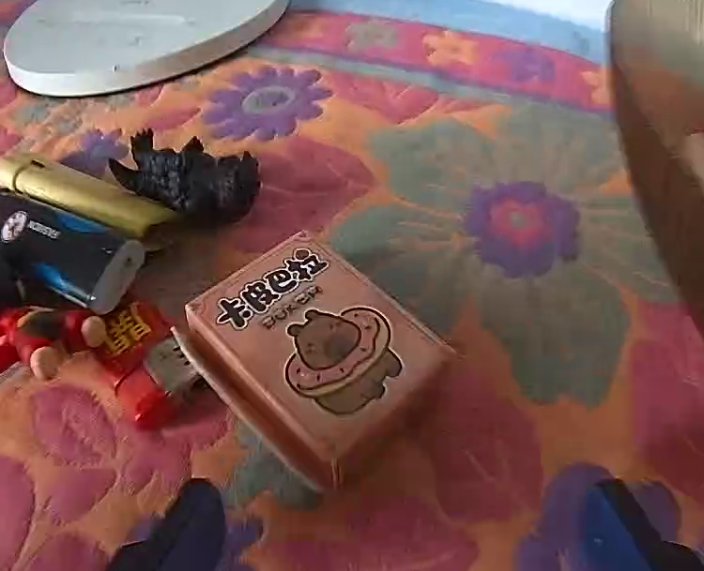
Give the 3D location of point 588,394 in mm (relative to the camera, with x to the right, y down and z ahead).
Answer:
(64, 29, 146)

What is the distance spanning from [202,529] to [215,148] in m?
0.148

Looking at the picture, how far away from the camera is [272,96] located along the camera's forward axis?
230 mm

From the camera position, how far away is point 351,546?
12.2 cm

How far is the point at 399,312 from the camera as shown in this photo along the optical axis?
13.9cm

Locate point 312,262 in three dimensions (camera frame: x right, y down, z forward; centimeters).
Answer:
(-1.0, -0.6, 14.9)

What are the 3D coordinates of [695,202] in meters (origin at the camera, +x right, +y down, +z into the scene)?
(0.066, -0.017, 0.097)

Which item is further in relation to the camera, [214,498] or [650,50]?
[650,50]

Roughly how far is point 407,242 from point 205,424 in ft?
0.272

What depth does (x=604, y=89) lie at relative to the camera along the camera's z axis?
0.238 metres

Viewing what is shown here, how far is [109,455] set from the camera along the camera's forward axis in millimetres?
134

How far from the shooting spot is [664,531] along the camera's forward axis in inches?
4.74

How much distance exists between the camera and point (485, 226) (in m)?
0.185

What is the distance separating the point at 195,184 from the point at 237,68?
9.9 cm

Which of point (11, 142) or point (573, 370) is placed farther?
point (11, 142)

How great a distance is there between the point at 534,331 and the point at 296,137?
11.4cm

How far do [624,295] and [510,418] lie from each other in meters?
0.061

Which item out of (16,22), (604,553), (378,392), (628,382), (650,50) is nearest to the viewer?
(604,553)

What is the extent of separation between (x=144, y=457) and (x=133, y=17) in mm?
222

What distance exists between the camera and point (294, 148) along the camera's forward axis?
0.208 meters

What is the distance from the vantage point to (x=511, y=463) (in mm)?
134

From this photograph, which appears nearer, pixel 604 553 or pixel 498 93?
pixel 604 553

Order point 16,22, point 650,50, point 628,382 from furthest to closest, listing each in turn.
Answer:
point 16,22, point 650,50, point 628,382
